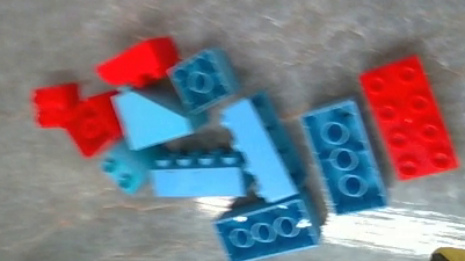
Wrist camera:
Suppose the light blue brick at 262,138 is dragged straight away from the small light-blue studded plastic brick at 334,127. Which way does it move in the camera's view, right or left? left
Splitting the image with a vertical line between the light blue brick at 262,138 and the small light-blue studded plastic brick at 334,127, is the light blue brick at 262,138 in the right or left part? left
